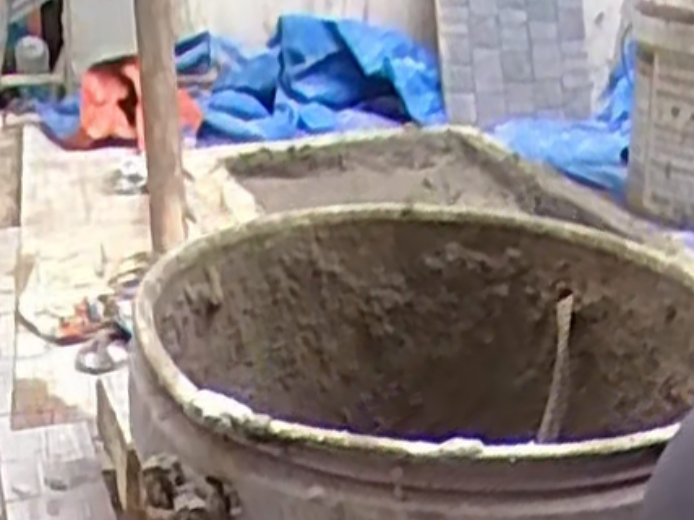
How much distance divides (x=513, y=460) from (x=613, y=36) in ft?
6.705

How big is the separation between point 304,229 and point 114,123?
1.586m

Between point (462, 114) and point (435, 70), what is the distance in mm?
184

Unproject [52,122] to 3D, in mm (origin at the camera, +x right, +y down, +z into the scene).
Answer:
(-572, -268, 2245)

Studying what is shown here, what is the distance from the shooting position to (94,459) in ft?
3.398

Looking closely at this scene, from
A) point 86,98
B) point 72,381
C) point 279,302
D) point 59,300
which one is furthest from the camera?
point 86,98

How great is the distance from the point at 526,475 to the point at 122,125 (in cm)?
188.3

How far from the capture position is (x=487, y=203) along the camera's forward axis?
66.52 inches

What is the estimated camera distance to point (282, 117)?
207.8cm

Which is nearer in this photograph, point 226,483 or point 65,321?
point 226,483

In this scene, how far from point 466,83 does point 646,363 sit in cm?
150.4

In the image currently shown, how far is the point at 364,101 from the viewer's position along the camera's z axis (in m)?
2.252

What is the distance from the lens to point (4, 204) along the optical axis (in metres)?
1.893

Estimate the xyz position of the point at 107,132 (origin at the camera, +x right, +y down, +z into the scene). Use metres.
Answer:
(-0.455, -0.244, 2.197)

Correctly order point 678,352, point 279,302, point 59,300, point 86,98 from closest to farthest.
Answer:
point 678,352
point 279,302
point 59,300
point 86,98

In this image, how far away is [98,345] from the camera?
1258 mm

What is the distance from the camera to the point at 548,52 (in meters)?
2.198

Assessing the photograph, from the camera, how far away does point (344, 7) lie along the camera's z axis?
226.3 centimetres

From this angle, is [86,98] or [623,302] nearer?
[623,302]

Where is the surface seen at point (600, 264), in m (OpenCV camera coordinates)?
(0.150, 0.003, 0.668)

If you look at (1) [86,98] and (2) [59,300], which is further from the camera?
(1) [86,98]

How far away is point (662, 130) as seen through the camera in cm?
162.7
